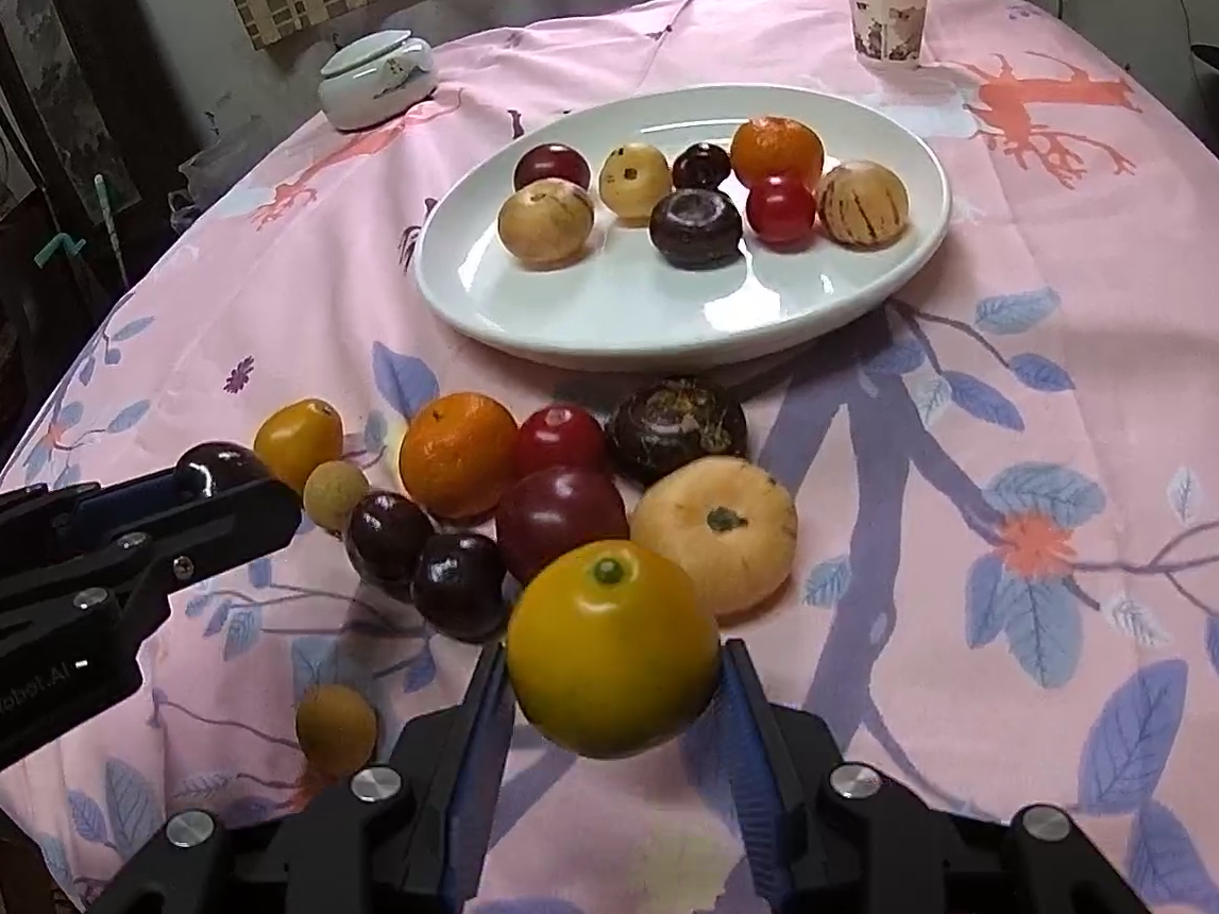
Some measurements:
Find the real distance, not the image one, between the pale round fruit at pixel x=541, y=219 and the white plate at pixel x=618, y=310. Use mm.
60mm

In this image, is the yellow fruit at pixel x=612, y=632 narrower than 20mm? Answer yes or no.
no

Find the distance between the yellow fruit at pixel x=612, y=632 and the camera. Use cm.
10.3cm

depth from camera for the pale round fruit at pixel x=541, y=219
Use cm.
28.1cm

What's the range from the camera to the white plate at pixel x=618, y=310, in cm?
27.2cm

